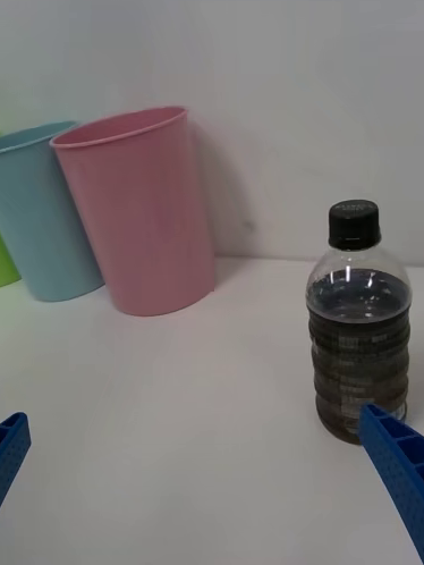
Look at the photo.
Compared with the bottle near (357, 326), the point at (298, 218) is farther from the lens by 30 cm.
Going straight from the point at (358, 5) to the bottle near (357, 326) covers 34 cm.
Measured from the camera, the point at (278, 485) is 32 cm away.
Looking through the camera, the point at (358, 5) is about 44 cm away.
